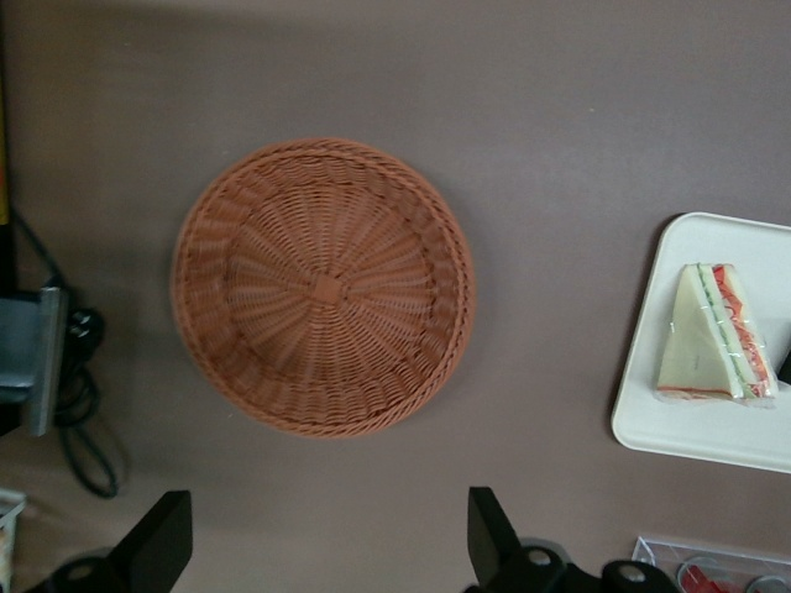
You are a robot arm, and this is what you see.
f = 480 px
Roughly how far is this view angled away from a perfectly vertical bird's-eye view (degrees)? 11°.
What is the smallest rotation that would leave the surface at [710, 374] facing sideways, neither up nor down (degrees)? 2°.
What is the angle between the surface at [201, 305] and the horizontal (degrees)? 59°.
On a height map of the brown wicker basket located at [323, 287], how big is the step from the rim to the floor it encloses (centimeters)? 4.5 cm.
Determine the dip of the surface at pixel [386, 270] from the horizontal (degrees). 2°.
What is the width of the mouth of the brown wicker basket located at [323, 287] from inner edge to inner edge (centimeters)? 27.2 cm.
